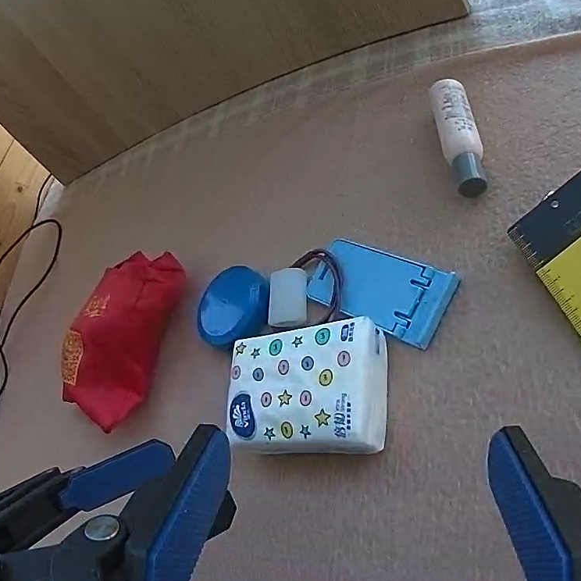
[request] If this image were rotated 180 degrees, on which side of the blue round lid would the red pouch be, left or right?
(A) right
(B) left
[reply] A
[request] Would shifting the red pouch to the right, in the camera's view, reduce its clearance from the blue round lid?
(A) yes
(B) no
[reply] A
